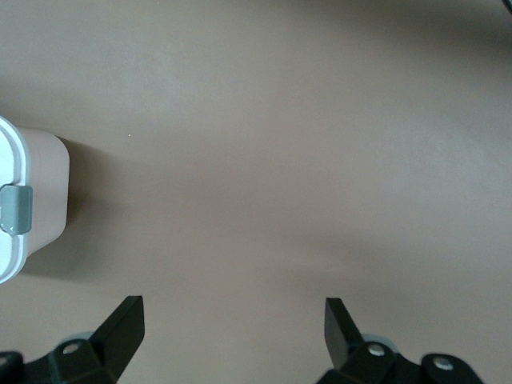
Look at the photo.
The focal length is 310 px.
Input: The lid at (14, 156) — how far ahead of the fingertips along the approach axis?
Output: 24.0 cm.
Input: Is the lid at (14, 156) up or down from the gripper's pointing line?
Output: Up.
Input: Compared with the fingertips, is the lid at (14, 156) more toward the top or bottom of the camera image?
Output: Top.
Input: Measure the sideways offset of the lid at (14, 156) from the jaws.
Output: Left 29.6 cm.
